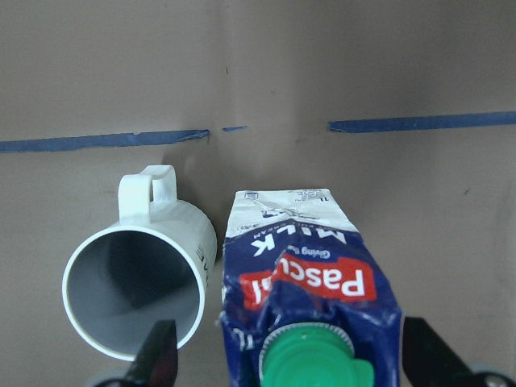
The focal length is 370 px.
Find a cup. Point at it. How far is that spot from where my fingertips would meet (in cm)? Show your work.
Where the fingertips would meet: pixel (287, 329), depth ≈ 16.0 cm
Cup: pixel (139, 273), depth ≈ 29.3 cm
Ahead = object depth - fingertip depth = 29.3 - 16.0 = 13.3 cm
Right of the fingertips ≈ -10.6 cm
Down from the fingertips ≈ 0.4 cm
Straight-line distance = √(ahead² + right² + down²) = √(13.3² + (-10.6)² + 0.4²) = 17.0 cm
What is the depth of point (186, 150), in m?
0.29
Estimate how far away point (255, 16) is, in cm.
27.2
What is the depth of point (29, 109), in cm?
28.5
